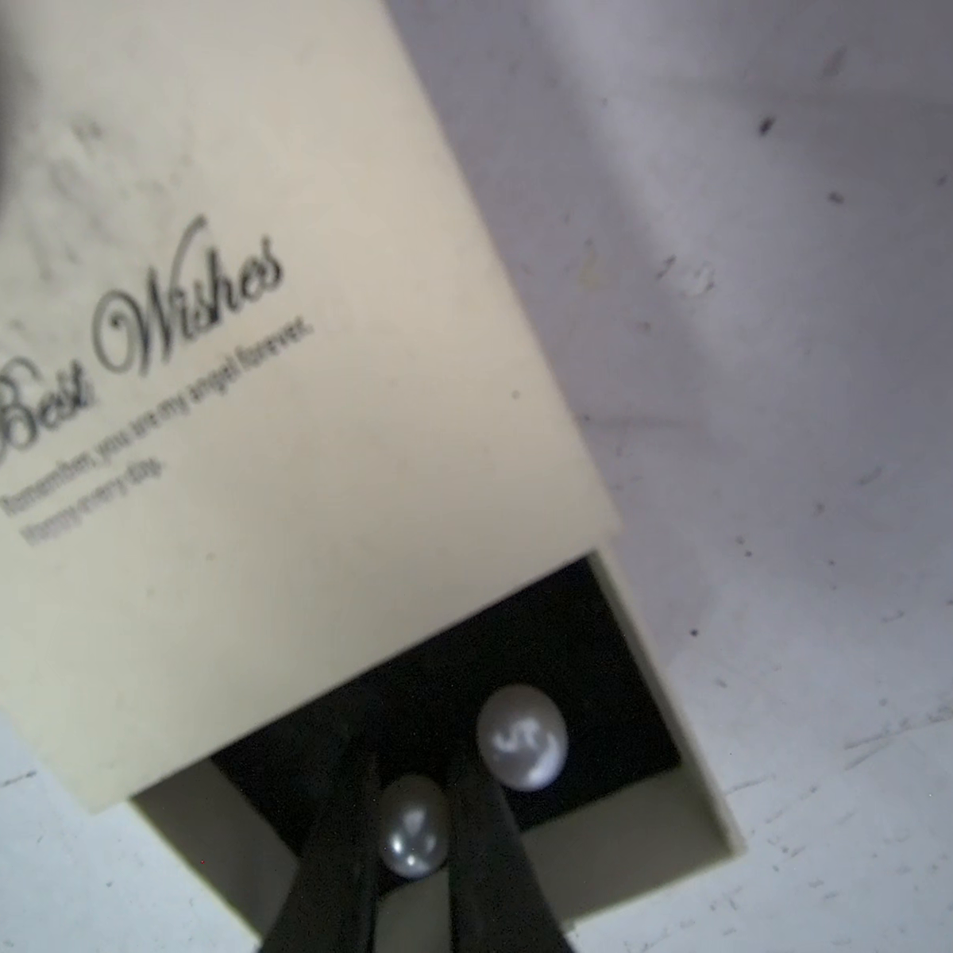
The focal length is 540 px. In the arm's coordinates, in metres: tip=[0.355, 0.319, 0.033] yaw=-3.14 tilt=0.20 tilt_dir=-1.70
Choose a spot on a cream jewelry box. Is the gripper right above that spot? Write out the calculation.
Cream jewelry box: at (233, 329)
Going straight down, the gripper lands at: (411, 774)
Offset right in the picture: about -0.020 m
Offset up in the picture: about 0.072 m
Picture right, in the arm's axes = (cos(yaw), sin(yaw)) = (cos(-3.14), sin(-3.14)) = (-1.000, -0.002)
Picture up, in the arm's axes = (-sin(yaw), cos(yaw)) = (0.002, -1.000)
Move = offset right * picture right + offset up * picture up = -0.020 * (-1.000, -0.002) + 0.072 * (0.002, -1.000) = (0.020, -0.072) m
Target = tip + move = (0.355, 0.319) + (0.020, -0.072) = (0.375, 0.247) m
Length of the move = sqrt(0.020^2 + (-0.072)^2) = 0.075 m
Lined up (within 0.02 m)? 0.075 >= 0.02, so no
